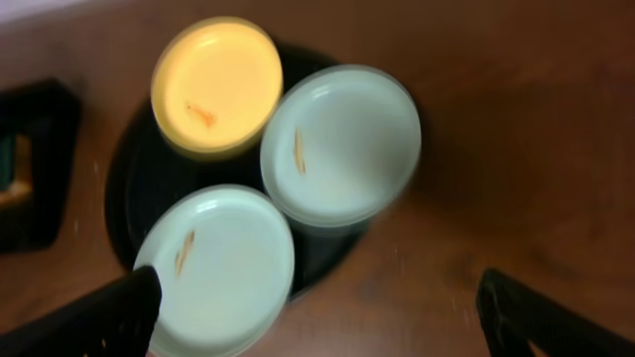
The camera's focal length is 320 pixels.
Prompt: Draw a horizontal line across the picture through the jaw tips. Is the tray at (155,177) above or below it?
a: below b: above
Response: b

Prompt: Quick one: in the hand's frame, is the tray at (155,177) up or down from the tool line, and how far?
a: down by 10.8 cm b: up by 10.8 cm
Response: a

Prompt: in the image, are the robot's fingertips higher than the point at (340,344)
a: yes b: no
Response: a

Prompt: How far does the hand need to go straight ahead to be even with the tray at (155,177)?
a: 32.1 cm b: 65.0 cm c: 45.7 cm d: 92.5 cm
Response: a

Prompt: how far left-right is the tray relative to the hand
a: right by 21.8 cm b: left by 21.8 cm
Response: b

